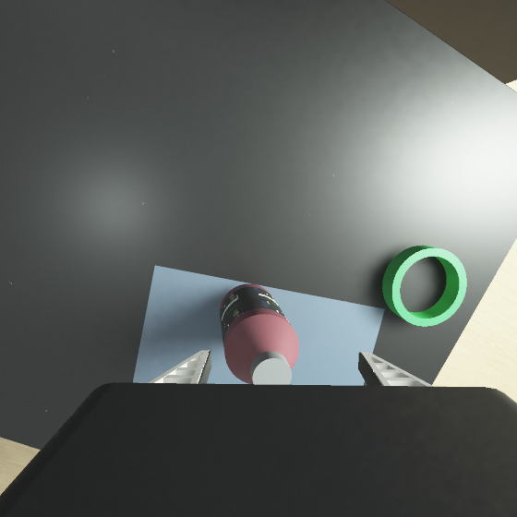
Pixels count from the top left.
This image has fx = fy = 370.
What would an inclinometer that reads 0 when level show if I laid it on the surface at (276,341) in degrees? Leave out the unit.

57

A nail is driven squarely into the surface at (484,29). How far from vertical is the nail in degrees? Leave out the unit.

90

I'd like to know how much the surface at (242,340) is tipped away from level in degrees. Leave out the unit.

57

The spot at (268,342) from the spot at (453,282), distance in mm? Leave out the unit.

278

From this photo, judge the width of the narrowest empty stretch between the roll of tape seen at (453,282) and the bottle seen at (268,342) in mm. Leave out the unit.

134

